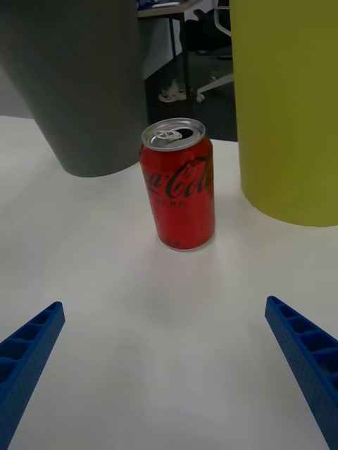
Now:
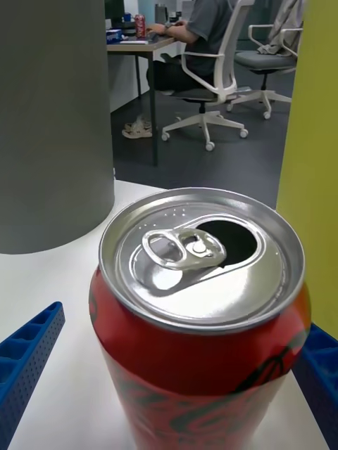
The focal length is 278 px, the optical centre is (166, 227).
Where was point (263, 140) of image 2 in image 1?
hidden
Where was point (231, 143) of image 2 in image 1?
hidden
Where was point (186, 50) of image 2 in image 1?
[219, 4]
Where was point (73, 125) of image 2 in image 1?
[124, 95]
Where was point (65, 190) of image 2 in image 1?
[120, 135]
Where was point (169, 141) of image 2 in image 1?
[204, 103]
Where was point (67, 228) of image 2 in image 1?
[122, 160]
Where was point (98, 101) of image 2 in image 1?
[137, 79]
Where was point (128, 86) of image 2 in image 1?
[163, 49]
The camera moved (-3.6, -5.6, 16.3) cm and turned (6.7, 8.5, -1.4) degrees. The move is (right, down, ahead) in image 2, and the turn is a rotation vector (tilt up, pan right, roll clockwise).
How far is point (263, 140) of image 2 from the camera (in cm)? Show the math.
Same point in image 1: hidden, so can't triangulate
Estimated depth ~ 219.1 cm
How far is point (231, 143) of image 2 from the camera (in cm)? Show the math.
Same point in image 1: hidden, so can't triangulate
Estimated depth ~ 213.3 cm
